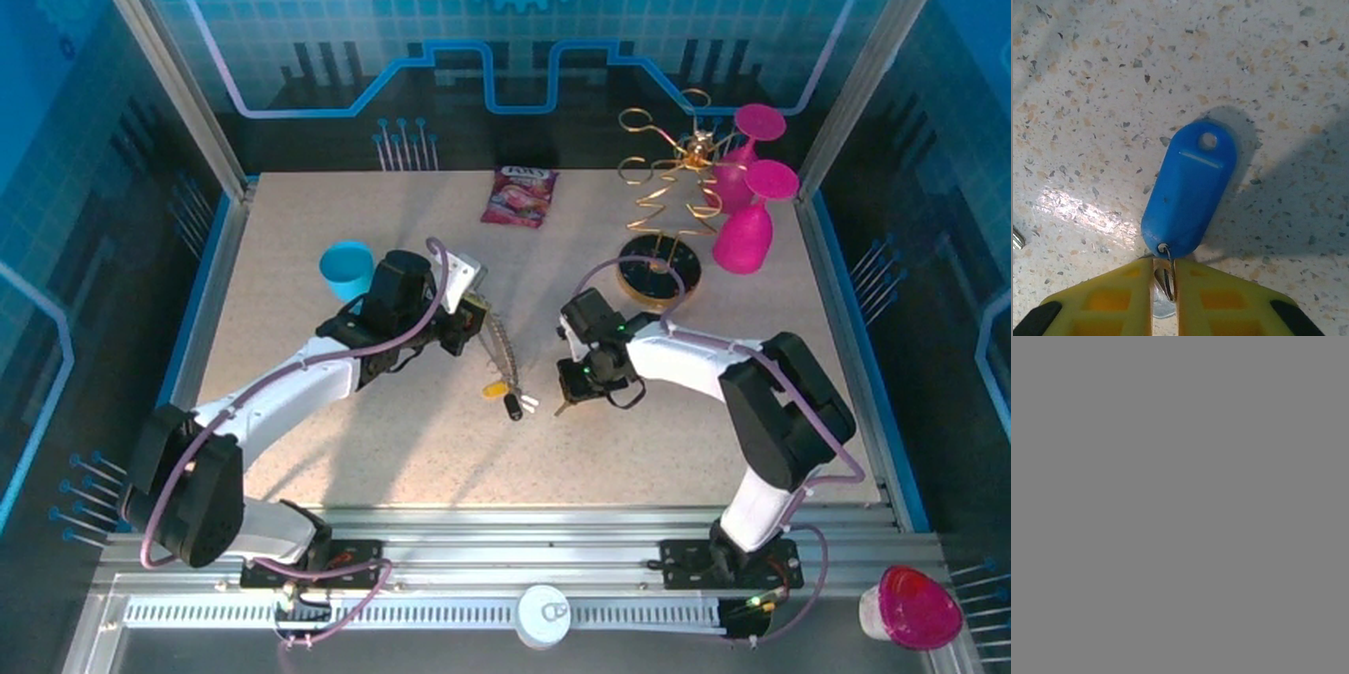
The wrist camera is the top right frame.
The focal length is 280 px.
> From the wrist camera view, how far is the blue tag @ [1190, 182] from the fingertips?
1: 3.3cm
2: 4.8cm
1
